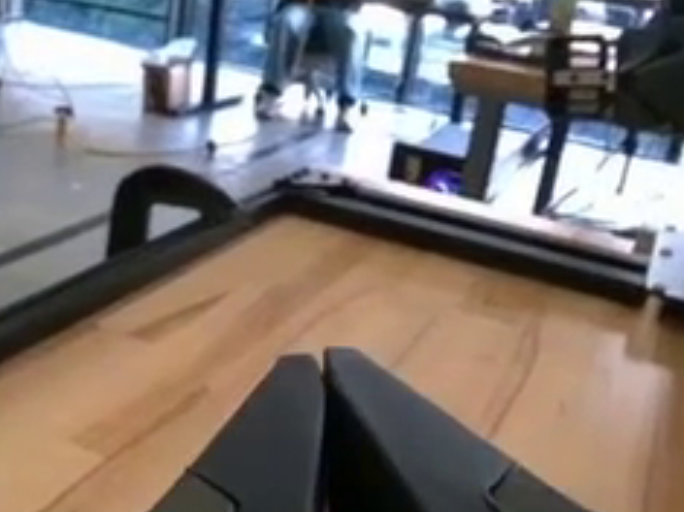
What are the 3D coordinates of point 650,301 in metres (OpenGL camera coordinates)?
(0.231, -0.034, -0.749)

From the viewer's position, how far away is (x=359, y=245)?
776 mm

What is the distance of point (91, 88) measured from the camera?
499.6cm

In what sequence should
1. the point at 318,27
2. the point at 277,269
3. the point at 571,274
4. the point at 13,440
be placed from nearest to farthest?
the point at 13,440 < the point at 277,269 < the point at 571,274 < the point at 318,27

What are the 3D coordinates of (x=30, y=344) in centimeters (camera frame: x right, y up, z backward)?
(-17.6, -5.0, -51.6)

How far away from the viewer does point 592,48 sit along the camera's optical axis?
627mm

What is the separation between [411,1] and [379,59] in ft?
1.342

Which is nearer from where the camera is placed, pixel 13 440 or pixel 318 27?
pixel 13 440

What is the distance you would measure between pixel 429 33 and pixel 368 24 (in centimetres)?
29.8

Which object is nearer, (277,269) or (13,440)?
(13,440)

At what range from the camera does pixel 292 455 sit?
3.09 inches

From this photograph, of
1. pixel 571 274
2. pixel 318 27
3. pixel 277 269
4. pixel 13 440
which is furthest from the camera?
pixel 318 27

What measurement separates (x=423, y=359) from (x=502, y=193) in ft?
7.212

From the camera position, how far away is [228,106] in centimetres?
500.8

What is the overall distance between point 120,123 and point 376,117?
1225 mm

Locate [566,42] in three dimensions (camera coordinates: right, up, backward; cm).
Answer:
(14.4, 14.0, -63.4)

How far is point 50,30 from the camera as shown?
4.999 metres

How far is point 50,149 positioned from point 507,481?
4.019 metres

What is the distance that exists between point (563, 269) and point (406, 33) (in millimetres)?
3794

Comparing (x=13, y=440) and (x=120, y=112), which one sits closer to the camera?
(x=13, y=440)

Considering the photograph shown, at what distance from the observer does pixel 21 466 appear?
41.2cm

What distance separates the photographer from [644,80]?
55.5 cm

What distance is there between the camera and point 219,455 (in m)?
0.078
